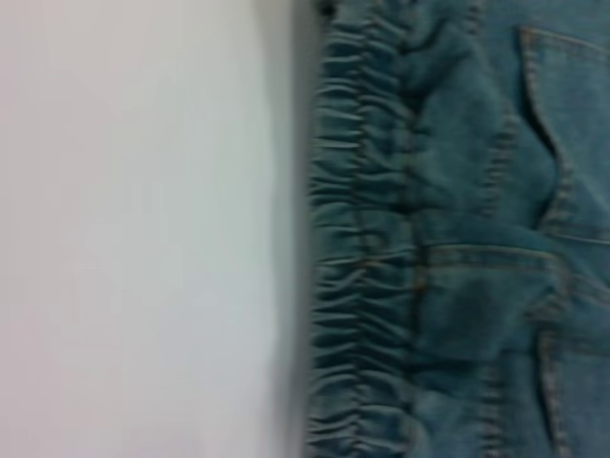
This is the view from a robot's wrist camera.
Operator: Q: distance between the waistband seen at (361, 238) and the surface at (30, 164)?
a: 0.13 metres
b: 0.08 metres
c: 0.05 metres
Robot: a
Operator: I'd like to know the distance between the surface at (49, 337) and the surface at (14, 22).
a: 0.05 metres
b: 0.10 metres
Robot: b
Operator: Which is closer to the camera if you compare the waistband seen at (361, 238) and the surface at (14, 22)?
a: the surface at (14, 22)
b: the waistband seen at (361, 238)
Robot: a
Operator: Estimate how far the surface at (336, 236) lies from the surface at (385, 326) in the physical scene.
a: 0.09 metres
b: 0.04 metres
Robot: b
